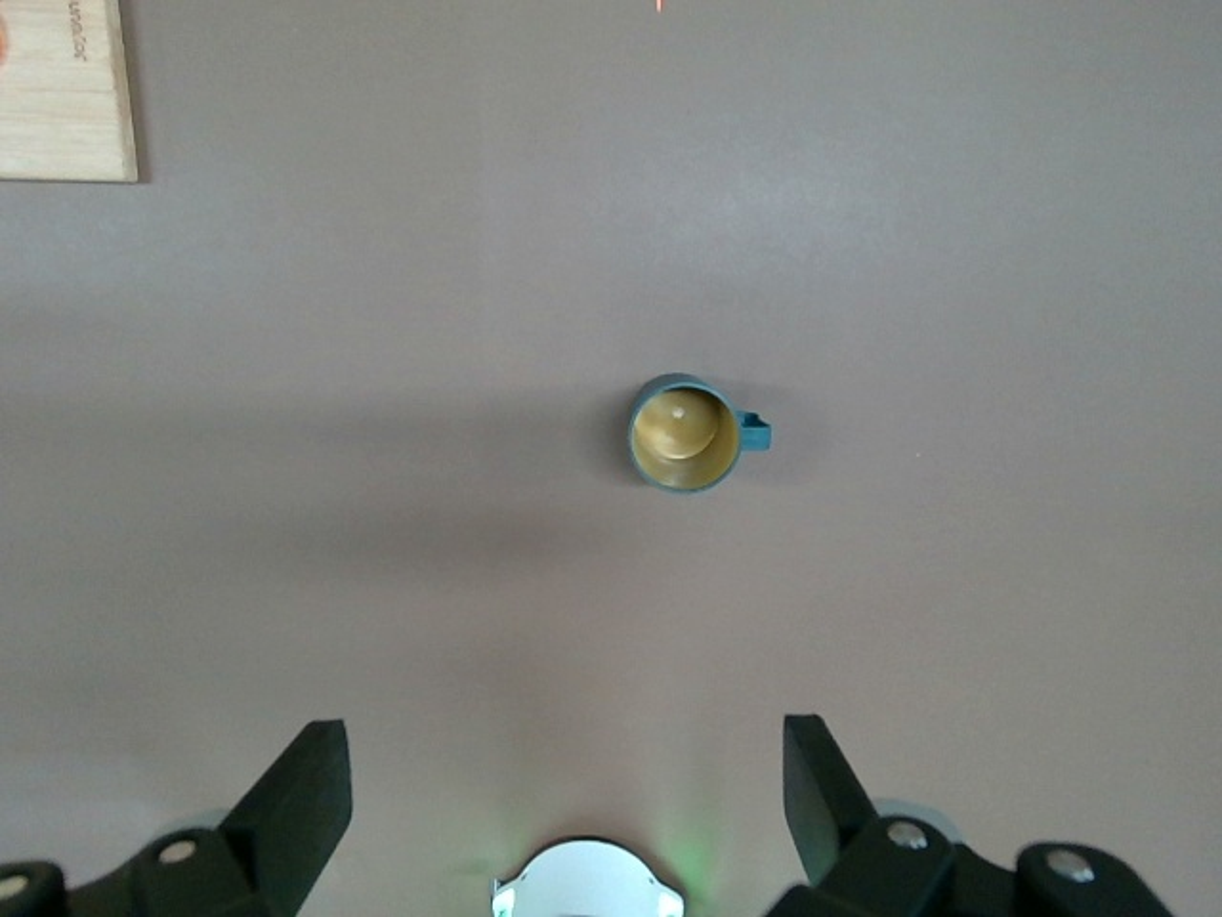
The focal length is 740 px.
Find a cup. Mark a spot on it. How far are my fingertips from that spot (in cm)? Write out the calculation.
Where the fingertips would meet: at (567, 730), depth ≈ 16.4 cm
Cup: at (690, 438), depth ≈ 62.2 cm
Forward = object depth - fingertip depth = 62.2 - 16.4 = 45.8 cm
Right of the fingertips ≈ 7.3 cm
Down from the fingertips ≈ -7.9 cm
Distance = √(forward² + right² + down²) = √(45.8² + 7.3² + (-7.9)²) = 47.0 cm
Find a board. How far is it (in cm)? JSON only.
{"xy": [65, 106], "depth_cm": 58.2}
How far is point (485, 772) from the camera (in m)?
0.708
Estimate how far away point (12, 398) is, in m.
0.645
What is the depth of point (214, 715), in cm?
70.7
